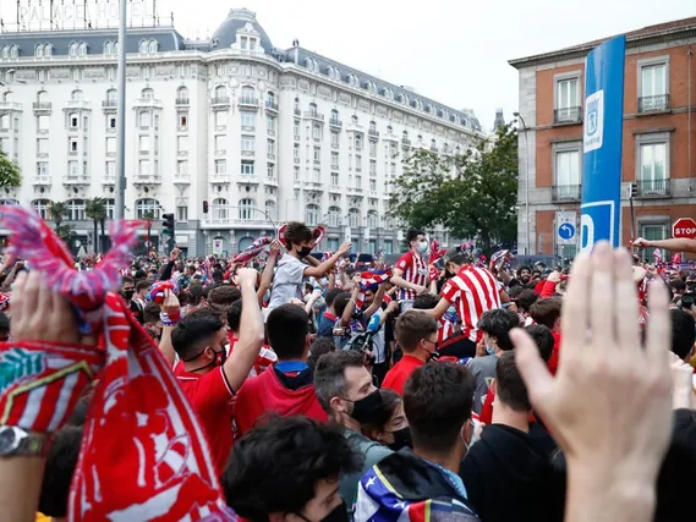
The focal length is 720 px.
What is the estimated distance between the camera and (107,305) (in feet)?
5.28

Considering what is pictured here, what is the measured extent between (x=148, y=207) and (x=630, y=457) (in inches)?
2869

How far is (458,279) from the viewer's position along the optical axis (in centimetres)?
765

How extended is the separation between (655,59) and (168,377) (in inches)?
1343

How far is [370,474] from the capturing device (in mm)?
2901

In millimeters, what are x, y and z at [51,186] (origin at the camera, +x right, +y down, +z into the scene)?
(-29485, -7435, 72343)

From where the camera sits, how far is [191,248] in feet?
228

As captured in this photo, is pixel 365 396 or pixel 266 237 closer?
pixel 365 396

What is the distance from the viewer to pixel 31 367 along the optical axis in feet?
5.03

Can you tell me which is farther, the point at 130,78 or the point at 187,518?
the point at 130,78

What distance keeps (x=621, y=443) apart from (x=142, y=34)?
251 feet

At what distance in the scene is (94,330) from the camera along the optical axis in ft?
5.29

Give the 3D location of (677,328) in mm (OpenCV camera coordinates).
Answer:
(1899, 388, 4120)

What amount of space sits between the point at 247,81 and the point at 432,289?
2400 inches

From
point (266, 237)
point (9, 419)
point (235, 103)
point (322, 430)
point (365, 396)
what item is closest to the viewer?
point (9, 419)

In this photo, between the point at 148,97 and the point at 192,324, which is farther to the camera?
the point at 148,97

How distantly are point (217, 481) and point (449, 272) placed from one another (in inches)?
335

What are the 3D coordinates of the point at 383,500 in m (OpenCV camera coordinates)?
(0.14, 0.92, 2.77)

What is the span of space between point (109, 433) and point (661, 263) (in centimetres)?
1691

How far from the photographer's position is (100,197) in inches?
2810

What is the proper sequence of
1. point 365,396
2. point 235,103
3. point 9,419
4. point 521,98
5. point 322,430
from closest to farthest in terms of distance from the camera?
point 9,419 < point 322,430 < point 365,396 < point 521,98 < point 235,103

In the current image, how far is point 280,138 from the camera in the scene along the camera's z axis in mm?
73273

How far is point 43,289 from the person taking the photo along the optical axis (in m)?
1.54
